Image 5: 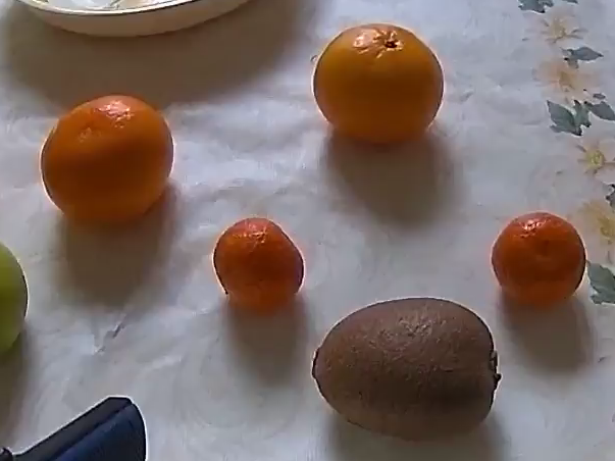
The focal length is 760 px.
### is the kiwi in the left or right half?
right

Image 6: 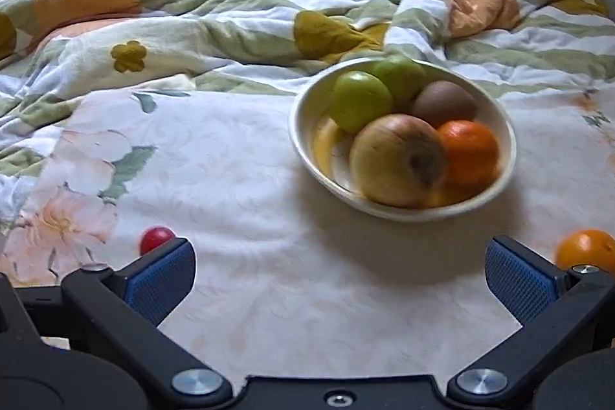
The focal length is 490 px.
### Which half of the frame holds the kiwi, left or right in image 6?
right

